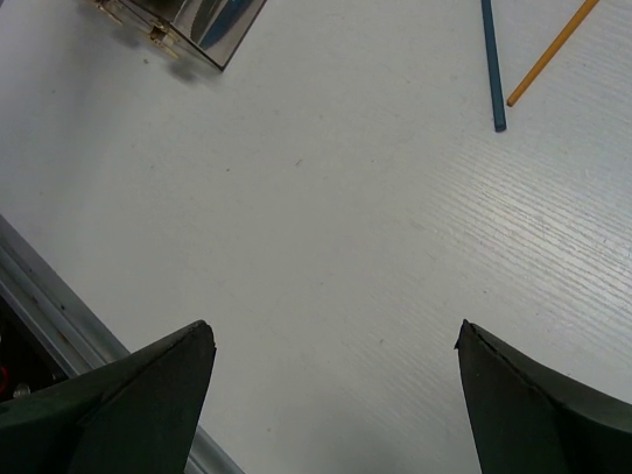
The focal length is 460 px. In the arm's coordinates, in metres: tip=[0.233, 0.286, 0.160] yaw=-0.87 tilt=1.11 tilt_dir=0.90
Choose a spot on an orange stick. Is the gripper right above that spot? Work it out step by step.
Orange stick: at (562, 34)
Where the gripper would land: (432, 350)
Error right in the image ≈ 0.089 m
Error up in the image ≈ 0.191 m
Image right, in the arm's axes = (cos(yaw), sin(yaw)) = (cos(-0.87), sin(-0.87)) = (0.645, -0.764)
Image up, in the arm's axes = (-sin(yaw), cos(yaw)) = (0.764, 0.645)
Move = error right * image right + error up * image up = 0.089 * (0.645, -0.764) + 0.191 * (0.764, 0.645) = (0.203, 0.055) m
Goal = tip + move = (0.233, 0.286) + (0.203, 0.055) = (0.436, 0.341) m
Distance to move = sqrt(0.203^2 + 0.055^2) = 0.210 m
Lined up (within 0.02 m)? 0.210 >= 0.02, so no
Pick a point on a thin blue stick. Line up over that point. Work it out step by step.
Thin blue stick: at (498, 104)
Where the gripper would land: (432, 350)
Error right in the image ≈ 0.049 m
Error up in the image ≈ 0.152 m
Image right, in the arm's axes = (cos(yaw), sin(yaw)) = (cos(-0.87), sin(-0.87)) = (0.645, -0.764)
Image up, in the arm's axes = (-sin(yaw), cos(yaw)) = (0.764, 0.645)
Move = error right * image right + error up * image up = 0.049 * (0.645, -0.764) + 0.152 * (0.764, 0.645) = (0.148, 0.061) m
Goal = tip + move = (0.233, 0.286) + (0.148, 0.061) = (0.381, 0.347) m
Distance to move = sqrt(0.148^2 + 0.061^2) = 0.160 m
Lined up already (within 0.02 m)? 0.160 >= 0.02, so no
